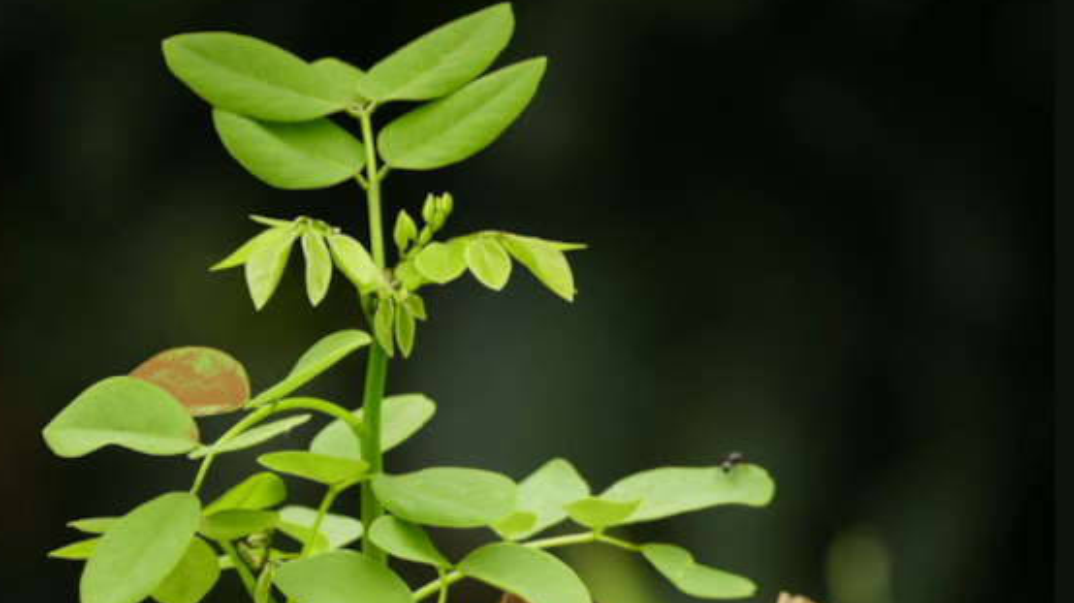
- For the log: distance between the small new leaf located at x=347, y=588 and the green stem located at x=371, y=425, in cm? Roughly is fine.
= 3
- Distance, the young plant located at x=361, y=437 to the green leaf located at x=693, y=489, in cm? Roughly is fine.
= 6
